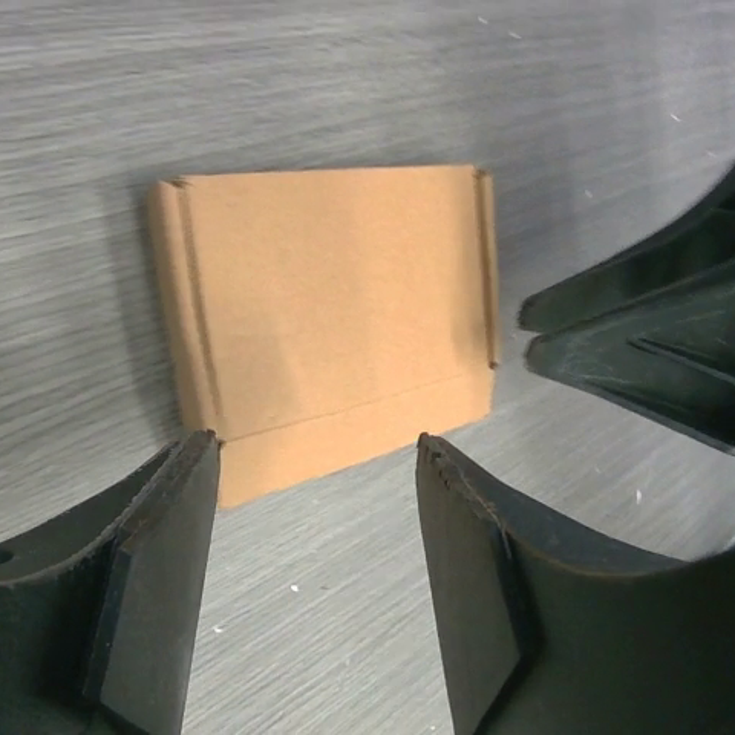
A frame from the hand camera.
approach-axis distance from the gripper tips to the box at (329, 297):
7 centimetres
